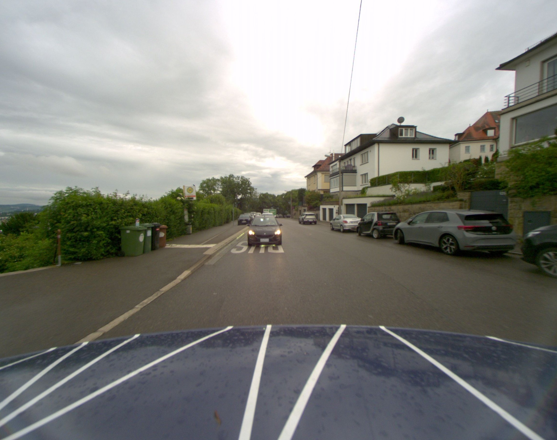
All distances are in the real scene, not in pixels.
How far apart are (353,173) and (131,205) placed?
112 ft

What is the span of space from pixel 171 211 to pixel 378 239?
11.6 meters

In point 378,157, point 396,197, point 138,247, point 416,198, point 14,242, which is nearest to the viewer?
point 138,247

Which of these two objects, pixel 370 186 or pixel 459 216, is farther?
pixel 370 186

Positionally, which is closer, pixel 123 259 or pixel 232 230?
pixel 123 259

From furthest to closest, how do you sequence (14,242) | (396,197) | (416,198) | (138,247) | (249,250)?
(14,242)
(396,197)
(416,198)
(249,250)
(138,247)

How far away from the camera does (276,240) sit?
10.2m

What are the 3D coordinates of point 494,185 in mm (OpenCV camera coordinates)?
(11645, -1882, 12359)

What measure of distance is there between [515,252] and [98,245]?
12686 millimetres

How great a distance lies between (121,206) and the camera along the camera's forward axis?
727 centimetres

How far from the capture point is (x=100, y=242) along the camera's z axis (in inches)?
252

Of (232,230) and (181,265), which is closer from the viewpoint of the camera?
(181,265)

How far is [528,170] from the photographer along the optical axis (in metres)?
9.31

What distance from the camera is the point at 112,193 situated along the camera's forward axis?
23.4ft

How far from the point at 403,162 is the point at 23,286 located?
1433 inches

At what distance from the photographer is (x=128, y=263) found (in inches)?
265

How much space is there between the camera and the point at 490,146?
1869 inches

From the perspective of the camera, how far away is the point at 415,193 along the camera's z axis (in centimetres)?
1686

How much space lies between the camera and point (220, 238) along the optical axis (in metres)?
13.3

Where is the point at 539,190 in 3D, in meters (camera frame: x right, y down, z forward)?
(10.05, -1.15, 8.89)

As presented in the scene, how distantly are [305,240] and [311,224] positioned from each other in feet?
53.6

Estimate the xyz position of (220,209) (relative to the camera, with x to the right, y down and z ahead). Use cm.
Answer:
(-686, -128, 2526)

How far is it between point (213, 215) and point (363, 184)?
23819 mm
